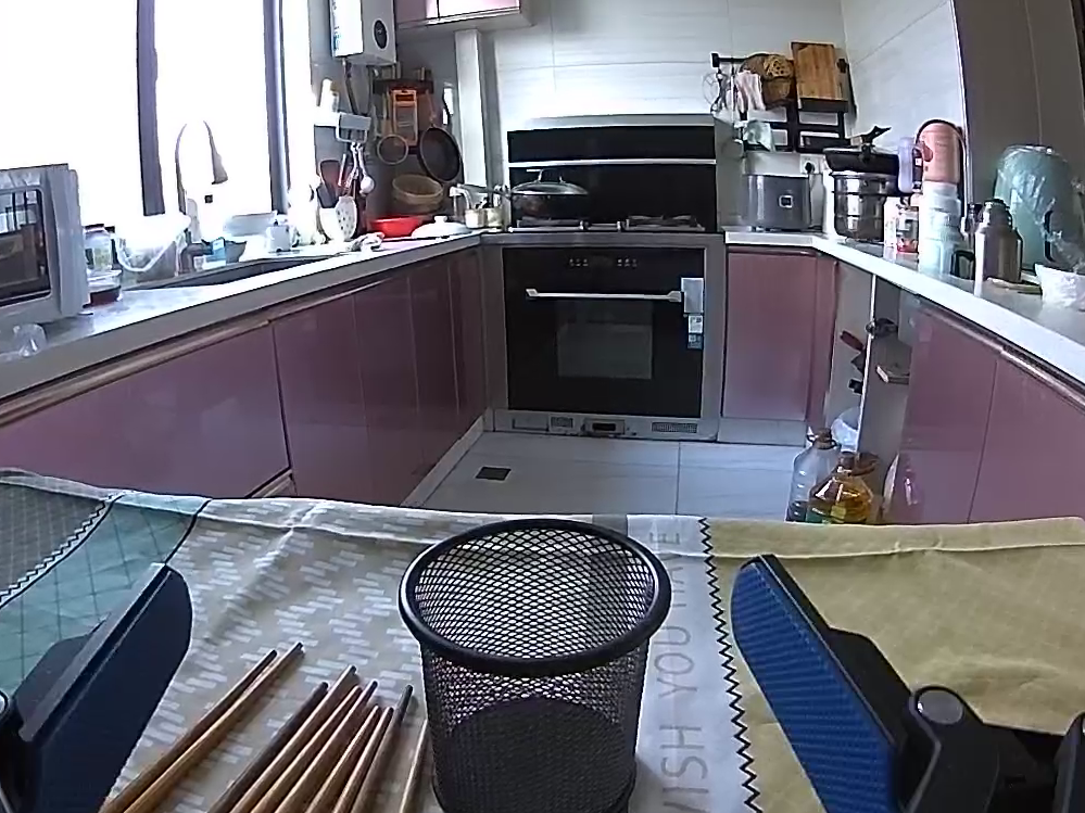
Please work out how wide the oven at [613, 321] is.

82cm

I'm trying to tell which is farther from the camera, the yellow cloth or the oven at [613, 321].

the oven

